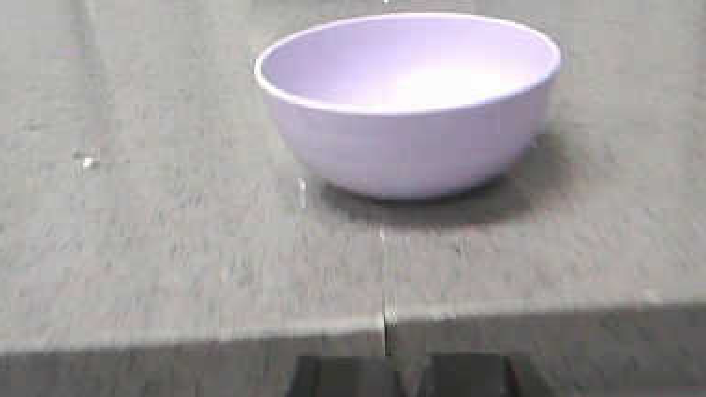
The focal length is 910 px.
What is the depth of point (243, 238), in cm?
38.2
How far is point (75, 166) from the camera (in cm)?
46.0
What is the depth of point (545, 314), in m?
0.325
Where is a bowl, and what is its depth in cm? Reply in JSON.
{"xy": [445, 76], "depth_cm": 45.9}
